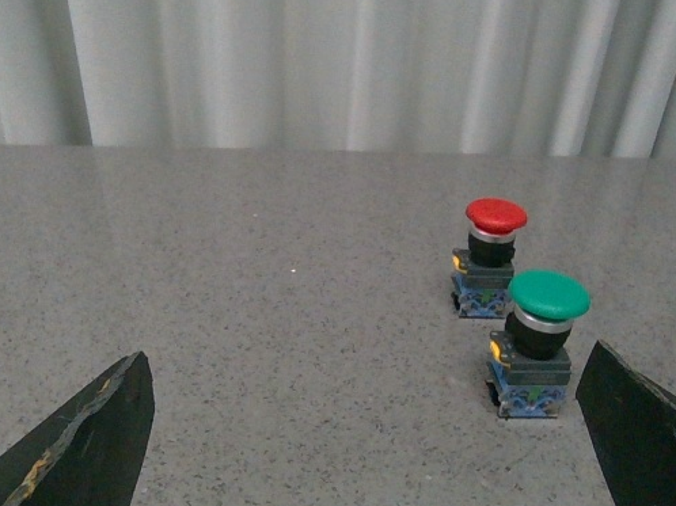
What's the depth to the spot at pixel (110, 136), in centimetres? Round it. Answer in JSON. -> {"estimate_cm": 65}
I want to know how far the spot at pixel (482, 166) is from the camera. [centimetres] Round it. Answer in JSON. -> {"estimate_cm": 64}
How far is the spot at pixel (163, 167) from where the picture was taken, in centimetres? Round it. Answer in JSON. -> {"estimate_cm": 61}
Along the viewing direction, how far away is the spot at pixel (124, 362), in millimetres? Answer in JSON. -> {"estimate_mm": 89}
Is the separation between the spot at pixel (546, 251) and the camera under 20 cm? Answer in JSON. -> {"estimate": false}
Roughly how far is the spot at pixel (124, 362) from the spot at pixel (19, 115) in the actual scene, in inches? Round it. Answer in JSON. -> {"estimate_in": 27}
